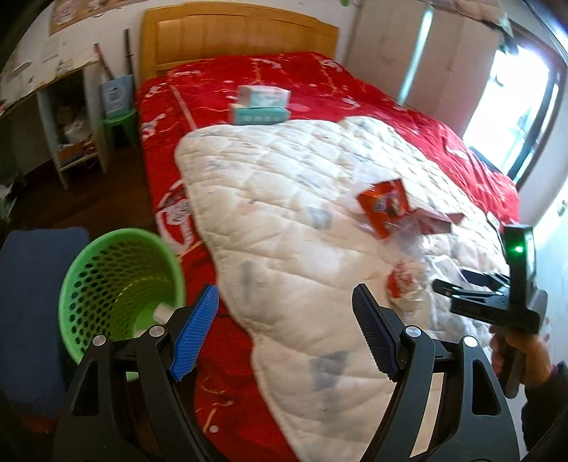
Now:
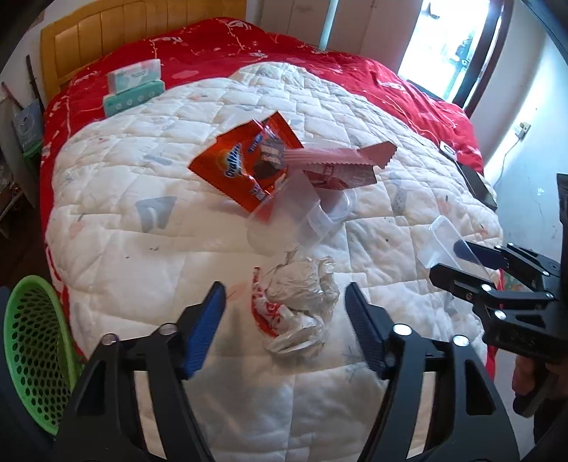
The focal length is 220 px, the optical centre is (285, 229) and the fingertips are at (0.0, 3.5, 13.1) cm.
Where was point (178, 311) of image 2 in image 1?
[344, 280]
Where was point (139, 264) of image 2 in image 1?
[318, 247]
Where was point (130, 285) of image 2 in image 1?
[313, 258]
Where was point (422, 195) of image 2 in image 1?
[469, 249]
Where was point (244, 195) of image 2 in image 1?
[379, 224]
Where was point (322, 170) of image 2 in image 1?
[428, 221]
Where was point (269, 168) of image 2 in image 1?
[392, 211]
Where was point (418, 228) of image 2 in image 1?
[464, 268]
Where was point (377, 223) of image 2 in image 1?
[441, 260]
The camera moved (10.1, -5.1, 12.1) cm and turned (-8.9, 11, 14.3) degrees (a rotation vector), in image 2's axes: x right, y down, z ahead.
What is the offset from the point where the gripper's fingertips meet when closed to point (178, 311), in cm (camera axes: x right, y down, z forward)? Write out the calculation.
Match in image 1: (344, 280)
Lens distortion: too large to triangulate
Depth by eye ≈ 13.3 cm
Right of the camera ≈ -7.5 cm
Down from the camera ≈ 5.7 cm
Offset = (right, down, depth) - fingertips = (-7.5, 5.7, 13.3) - (0.0, 3.5, 13.1) = (-7.5, 2.2, 0.2) cm
Between the fingers? no
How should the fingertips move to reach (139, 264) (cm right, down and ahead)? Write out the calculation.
Match in image 1: (318, 247)
Lens distortion: too large to triangulate
Depth by eye ≈ 14.3 cm
Right of the camera ≈ -11.4 cm
Down from the camera ≈ 2.8 cm
Offset = (right, down, depth) - fingertips = (-11.4, 2.8, 14.3) - (0.0, 3.5, 13.1) = (-11.4, -0.7, 1.2) cm
Between the fingers? no
